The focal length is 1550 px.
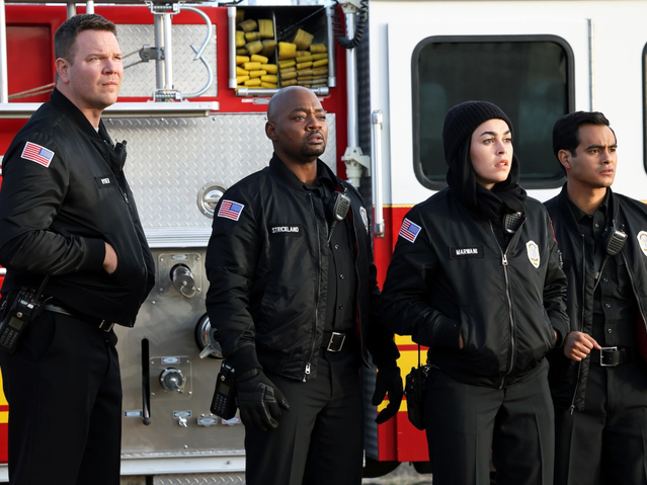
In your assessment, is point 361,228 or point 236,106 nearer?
point 361,228

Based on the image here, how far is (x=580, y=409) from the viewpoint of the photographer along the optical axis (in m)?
5.98

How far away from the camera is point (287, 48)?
25.1 ft

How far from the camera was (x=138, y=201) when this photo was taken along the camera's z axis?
7597 millimetres

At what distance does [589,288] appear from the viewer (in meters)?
6.07

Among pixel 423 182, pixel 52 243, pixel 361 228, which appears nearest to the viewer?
pixel 52 243

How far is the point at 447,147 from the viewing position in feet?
18.7

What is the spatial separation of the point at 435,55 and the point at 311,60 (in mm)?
671

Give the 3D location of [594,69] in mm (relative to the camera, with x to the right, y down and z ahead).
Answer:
(1324, -845, 7573)

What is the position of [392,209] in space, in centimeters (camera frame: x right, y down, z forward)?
(33, -16, 745)

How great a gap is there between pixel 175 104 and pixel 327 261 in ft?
5.81

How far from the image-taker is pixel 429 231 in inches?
215

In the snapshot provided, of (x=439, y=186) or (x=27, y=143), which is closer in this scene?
(x=27, y=143)

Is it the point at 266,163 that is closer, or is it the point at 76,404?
the point at 76,404

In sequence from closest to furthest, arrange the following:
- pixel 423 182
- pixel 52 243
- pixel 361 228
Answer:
pixel 52 243, pixel 361 228, pixel 423 182

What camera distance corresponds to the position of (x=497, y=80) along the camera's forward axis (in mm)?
7544

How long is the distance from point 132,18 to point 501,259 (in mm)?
2959

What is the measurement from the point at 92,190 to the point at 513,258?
1.48 meters

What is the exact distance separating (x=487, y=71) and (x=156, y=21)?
1615mm

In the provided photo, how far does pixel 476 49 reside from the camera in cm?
752

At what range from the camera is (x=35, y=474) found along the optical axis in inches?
202

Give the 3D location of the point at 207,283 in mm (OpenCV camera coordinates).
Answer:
(-562, 196, 7498)

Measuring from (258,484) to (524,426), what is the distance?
957 millimetres
